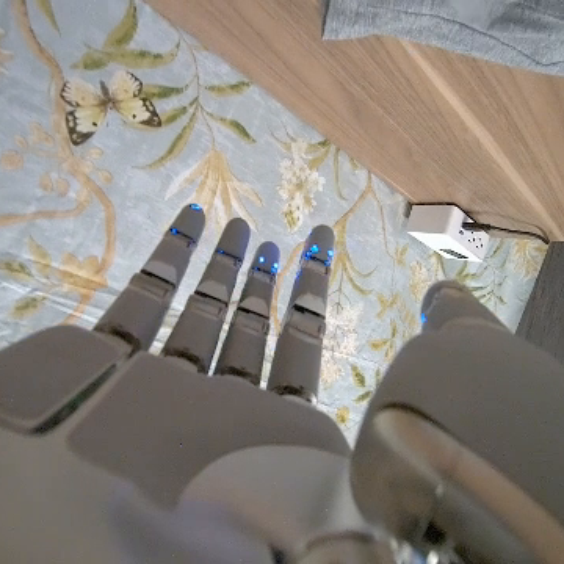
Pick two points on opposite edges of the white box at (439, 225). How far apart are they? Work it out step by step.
Actual size ≈ 15.1 cm
Opposite edges: (410, 209), (485, 251)
Apparent size = √((485 − 410)² + (251 − 209)²) = 86 px
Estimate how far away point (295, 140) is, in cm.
43.2
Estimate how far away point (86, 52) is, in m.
0.297
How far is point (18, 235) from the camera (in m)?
0.290
